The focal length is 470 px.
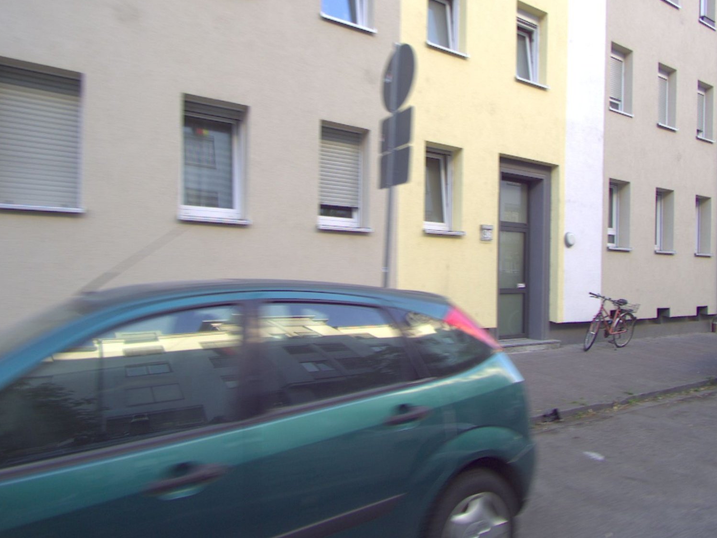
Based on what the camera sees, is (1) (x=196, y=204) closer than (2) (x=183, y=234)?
No

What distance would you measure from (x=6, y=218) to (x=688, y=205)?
13549 millimetres

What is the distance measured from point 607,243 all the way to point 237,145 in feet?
26.5

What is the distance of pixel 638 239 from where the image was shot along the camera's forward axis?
10.4 m

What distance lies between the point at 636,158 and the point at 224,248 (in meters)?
9.34

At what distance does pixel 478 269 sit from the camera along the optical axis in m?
7.93

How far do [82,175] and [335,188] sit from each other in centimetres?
317

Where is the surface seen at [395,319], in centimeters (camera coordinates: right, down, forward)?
(17, 23, 220)

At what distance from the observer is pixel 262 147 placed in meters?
5.97

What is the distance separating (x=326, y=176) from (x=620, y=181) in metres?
7.18

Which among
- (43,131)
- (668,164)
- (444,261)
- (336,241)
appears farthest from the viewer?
(668,164)

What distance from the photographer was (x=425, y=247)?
7.33 m

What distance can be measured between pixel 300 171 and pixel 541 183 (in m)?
5.06

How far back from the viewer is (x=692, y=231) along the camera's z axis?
12298 millimetres

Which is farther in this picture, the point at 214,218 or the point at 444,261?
the point at 444,261

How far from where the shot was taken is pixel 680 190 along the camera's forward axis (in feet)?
37.4

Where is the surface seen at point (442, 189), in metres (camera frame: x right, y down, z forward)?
(1.43, -1.29, 8.01)

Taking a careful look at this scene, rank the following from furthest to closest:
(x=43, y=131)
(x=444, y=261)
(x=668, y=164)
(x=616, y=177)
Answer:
1. (x=668, y=164)
2. (x=616, y=177)
3. (x=444, y=261)
4. (x=43, y=131)

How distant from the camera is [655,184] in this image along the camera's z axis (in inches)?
429

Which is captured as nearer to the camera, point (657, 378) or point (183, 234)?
point (183, 234)

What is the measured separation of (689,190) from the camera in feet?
38.0

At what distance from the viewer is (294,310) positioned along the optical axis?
2.03 metres

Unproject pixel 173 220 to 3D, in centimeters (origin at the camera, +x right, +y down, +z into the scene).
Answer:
(-214, -53, 542)
